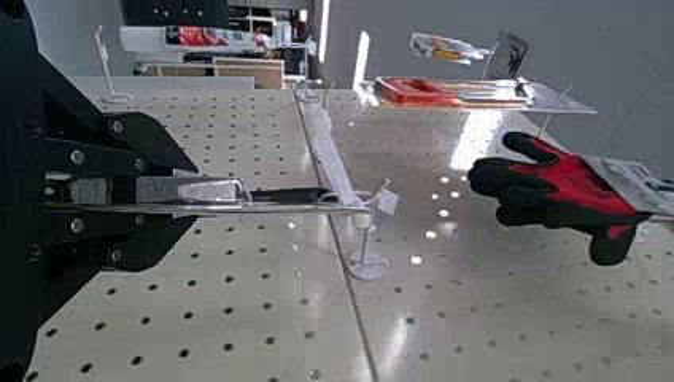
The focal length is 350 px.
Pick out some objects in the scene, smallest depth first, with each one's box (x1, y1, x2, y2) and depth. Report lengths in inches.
red black work glove: [469, 132, 650, 266]; 10.7 in
white pegboard hook: [347, 210, 389, 280]; 12.1 in
red packaged tool: [375, 76, 529, 108]; 15.5 in

